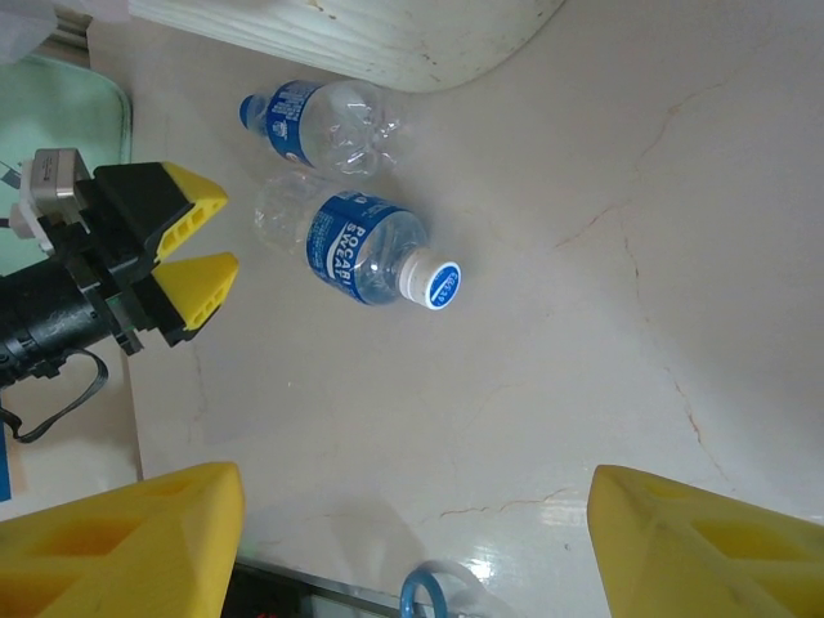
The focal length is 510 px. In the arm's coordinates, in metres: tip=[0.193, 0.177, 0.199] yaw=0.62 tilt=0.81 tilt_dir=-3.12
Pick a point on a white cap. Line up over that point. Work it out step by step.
White cap: pixel (431, 280)
Spot straight below the gripper: (677, 368)
Gap right in the image ~ -0.112 m
Gap up in the image ~ 0.042 m
Image right, in the arm's axes = (cos(yaw), sin(yaw)) = (cos(0.62), sin(0.62)) = (0.814, 0.581)
Image up, in the arm's axes = (-sin(yaw), cos(yaw)) = (-0.581, 0.814)
Move = gap right * image right + gap up * image up = -0.112 * (0.814, 0.581) + 0.042 * (-0.581, 0.814) = (-0.116, -0.031) m
Goal = tip + move = (0.193, 0.177) + (-0.116, -0.031) = (0.077, 0.146) m
Distance to move = sqrt((-0.116)**2 + (-0.031)**2) = 0.120 m
Lined up before the move (within 0.02 m)? 0.120 >= 0.02, so no
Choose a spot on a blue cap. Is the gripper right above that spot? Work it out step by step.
Blue cap: pixel (243, 112)
Spot straight below the gripper: (677, 368)
Gap right in the image ~ -0.298 m
Gap up in the image ~ 0.171 m
Image right, in the arm's axes = (cos(yaw), sin(yaw)) = (cos(0.62), sin(0.62)) = (0.814, 0.581)
Image up, in the arm's axes = (-sin(yaw), cos(yaw)) = (-0.581, 0.814)
Move = gap right * image right + gap up * image up = -0.298 * (0.814, 0.581) + 0.171 * (-0.581, 0.814) = (-0.342, -0.034) m
Goal = tip + move = (0.193, 0.177) + (-0.342, -0.034) = (-0.149, 0.143) m
Distance to move = sqrt((-0.342)**2 + (-0.034)**2) = 0.344 m
Lined up (within 0.02 m)? 0.344 >= 0.02, so no
